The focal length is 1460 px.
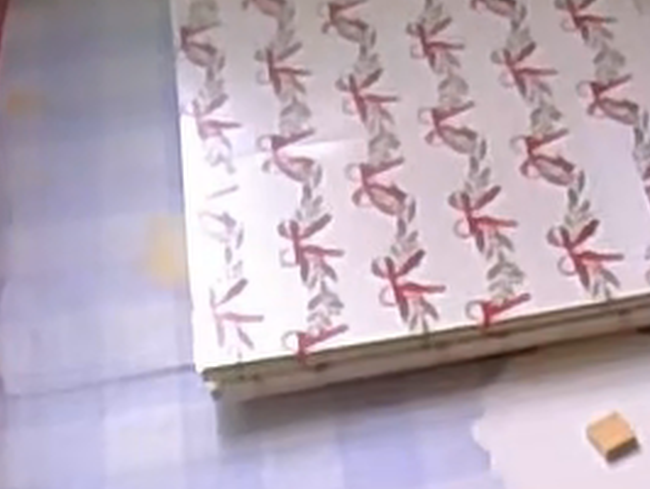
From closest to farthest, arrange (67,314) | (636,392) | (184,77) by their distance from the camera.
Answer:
1. (636,392)
2. (67,314)
3. (184,77)

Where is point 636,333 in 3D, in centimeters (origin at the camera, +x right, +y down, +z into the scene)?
(8.8, 2.5, 40.8)

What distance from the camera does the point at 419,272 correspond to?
0.423 metres

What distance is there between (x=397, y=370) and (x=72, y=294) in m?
0.110

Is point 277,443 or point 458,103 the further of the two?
point 458,103

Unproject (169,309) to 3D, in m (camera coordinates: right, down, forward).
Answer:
(-0.047, 0.020, 0.445)

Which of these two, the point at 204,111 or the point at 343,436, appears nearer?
the point at 343,436

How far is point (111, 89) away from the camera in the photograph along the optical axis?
0.516 metres

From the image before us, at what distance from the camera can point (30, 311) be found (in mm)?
451

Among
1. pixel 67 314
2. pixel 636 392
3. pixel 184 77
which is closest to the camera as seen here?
pixel 636 392

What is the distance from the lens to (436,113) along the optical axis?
1.540ft

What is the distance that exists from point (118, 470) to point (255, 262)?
0.072 meters

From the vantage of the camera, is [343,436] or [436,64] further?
[436,64]

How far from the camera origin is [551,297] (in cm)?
41.0

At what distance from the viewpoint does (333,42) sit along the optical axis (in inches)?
19.82

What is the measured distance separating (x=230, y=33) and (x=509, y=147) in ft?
0.383

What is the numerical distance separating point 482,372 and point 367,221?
0.060 meters

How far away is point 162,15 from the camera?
535 millimetres

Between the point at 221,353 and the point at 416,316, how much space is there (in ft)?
0.182

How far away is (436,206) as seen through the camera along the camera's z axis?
0.440m

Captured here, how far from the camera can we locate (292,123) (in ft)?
1.565

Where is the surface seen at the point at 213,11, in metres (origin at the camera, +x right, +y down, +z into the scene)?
(-0.039, -0.083, 0.524)

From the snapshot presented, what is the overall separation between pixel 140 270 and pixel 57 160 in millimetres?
61
